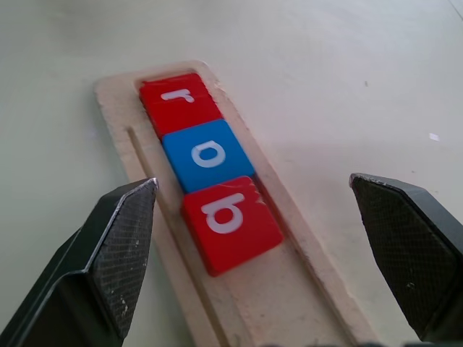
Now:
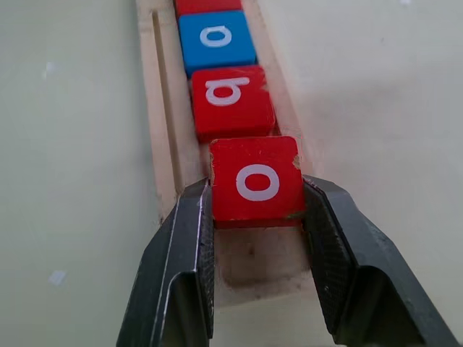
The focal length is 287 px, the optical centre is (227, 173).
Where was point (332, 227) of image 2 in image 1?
on the gripper
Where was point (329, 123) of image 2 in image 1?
[364, 250]
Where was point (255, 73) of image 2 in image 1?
moved
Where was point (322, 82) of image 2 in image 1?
hidden
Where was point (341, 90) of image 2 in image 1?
hidden
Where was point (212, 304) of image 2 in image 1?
on the gripper
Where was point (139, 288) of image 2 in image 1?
on the gripper
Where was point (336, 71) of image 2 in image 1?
hidden
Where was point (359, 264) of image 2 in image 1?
on the gripper
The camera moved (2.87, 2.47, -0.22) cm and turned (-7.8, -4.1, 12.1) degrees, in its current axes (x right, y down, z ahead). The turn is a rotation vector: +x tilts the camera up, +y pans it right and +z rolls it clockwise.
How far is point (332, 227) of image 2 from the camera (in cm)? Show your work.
Same point in image 1: it moves with the camera, so can't triangulate
Estimated depth ≈ 6.7 cm
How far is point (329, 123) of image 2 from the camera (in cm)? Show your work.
Same point in image 1: (364, 250)
Lens distortion: small
With the camera's turn undone = (364, 250) rotated by (7.8, 4.1, -12.1) degrees = (396, 179)
Disparity in x = 396 - 329 = 67 px
Pixels from centre = 396 - 227 = 169 px
Depth = (focal length * move right - pixels from centre * move ahead) / disparity = (287 * 2.87 - 169 * (-0.22)) / 67 = (823.69 - (-37.18)) / 67 = 860.87 / 67 = 12.8 cm
